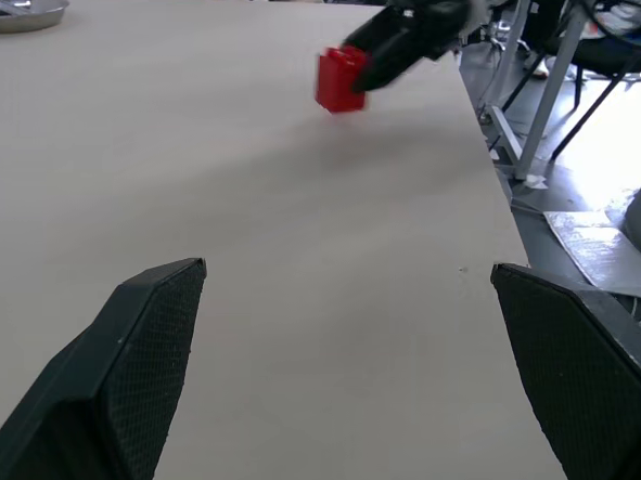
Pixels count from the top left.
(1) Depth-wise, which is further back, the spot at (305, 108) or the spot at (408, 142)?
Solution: In terms of distance to the camera, between the spot at (305, 108) and the spot at (408, 142) the larger belongs to the spot at (305, 108).
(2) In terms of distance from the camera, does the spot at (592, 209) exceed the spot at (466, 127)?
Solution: Yes.
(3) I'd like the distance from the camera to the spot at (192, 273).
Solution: In camera coordinates, the spot at (192, 273) has a depth of 9.3cm.
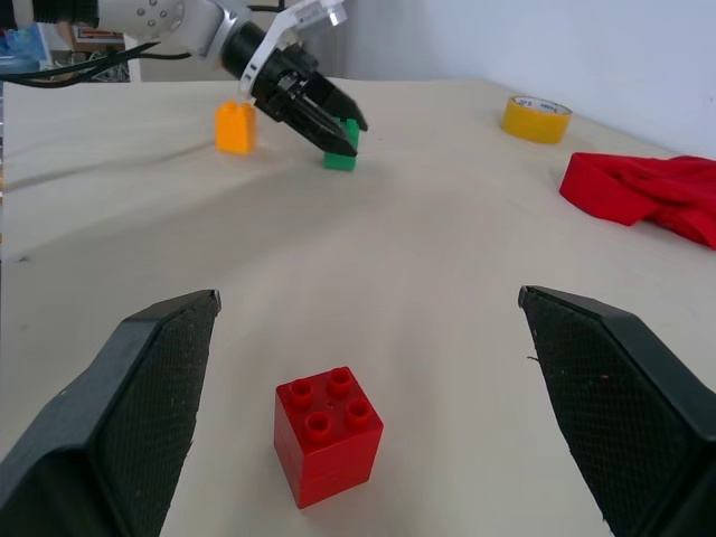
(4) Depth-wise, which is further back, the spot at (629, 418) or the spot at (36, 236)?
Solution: In terms of distance to the camera, between the spot at (629, 418) and the spot at (36, 236) the larger belongs to the spot at (36, 236).
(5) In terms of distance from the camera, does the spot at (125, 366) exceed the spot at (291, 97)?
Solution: No.
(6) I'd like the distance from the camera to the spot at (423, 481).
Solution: In camera coordinates, the spot at (423, 481) has a depth of 17.7cm.
